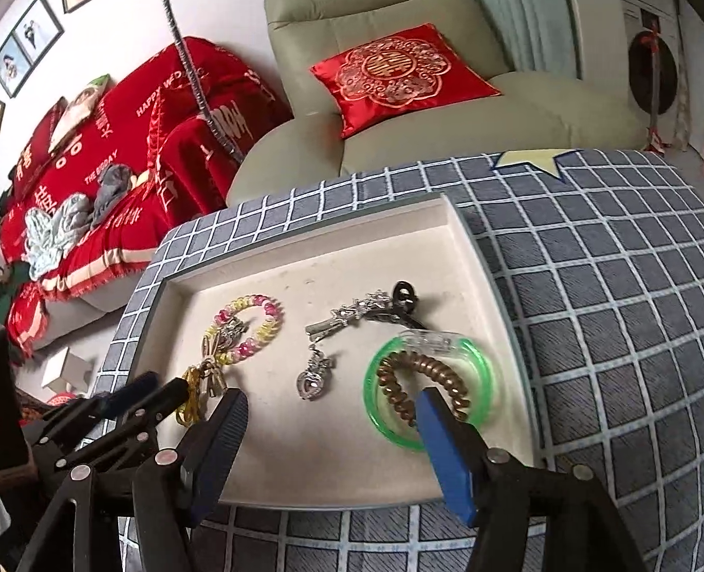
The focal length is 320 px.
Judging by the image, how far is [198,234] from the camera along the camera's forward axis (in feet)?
1.313

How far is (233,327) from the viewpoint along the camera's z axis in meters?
0.248

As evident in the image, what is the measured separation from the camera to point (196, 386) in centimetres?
21.5

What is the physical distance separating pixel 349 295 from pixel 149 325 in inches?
7.76

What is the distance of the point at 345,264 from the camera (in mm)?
266

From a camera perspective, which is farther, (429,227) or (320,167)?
(320,167)

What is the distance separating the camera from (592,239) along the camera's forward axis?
0.208 meters

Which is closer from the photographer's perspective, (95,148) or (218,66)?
(218,66)

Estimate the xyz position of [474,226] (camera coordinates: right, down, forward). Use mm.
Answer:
(105, -52, 254)

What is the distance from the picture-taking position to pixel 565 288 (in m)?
0.192

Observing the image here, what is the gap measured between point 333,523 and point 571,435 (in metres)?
0.146

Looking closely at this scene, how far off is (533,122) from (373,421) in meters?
0.640

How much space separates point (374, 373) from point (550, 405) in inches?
4.33

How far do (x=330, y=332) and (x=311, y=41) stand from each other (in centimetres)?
106.0

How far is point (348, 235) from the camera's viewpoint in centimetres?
26.9

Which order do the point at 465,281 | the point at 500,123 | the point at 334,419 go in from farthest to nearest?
1. the point at 500,123
2. the point at 465,281
3. the point at 334,419

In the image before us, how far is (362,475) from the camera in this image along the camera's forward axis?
15.5 cm

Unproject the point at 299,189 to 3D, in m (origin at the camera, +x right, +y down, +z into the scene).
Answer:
(-0.064, -0.122, 0.380)

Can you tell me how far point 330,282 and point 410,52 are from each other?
2.575ft

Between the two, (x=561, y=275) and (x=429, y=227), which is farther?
(x=429, y=227)

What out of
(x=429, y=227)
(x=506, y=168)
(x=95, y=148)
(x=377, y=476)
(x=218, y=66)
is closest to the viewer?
(x=377, y=476)

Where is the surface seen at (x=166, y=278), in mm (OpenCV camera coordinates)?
(-194, -11, 292)

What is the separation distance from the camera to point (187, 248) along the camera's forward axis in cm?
38.8
